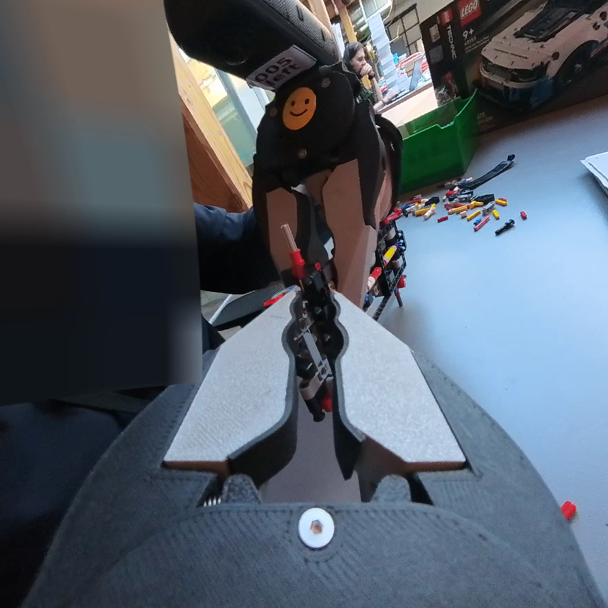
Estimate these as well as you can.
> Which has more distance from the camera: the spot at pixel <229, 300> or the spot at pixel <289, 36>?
The spot at pixel <229, 300> sits farther back.
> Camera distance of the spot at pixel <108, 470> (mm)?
Around 61 mm.
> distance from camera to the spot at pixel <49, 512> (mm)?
Somewhere near 210 mm.
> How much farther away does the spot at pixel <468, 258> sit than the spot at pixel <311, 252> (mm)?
About 133 mm.
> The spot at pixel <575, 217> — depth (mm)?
321 mm.
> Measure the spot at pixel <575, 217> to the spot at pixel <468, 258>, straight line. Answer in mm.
Roughly 111 mm in a straight line.
